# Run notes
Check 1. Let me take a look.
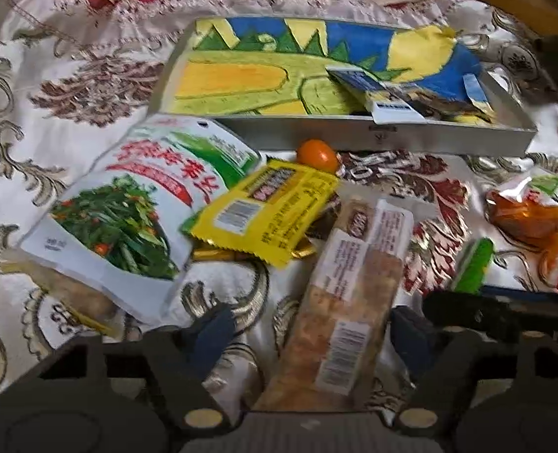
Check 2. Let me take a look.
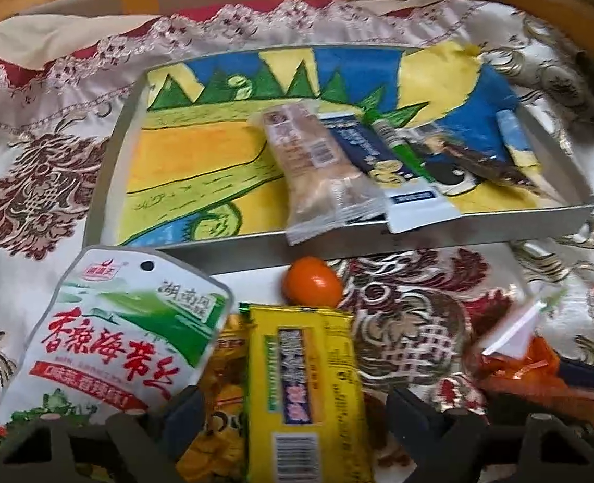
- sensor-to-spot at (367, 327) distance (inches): 7.6
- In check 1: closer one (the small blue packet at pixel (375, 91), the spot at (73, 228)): spot at (73, 228)
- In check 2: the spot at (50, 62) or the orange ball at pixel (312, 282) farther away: spot at (50, 62)
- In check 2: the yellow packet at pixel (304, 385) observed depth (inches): 6.2
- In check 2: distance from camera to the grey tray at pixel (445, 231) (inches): 9.0
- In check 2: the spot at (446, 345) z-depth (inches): 6.8
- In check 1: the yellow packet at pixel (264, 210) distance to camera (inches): 7.6
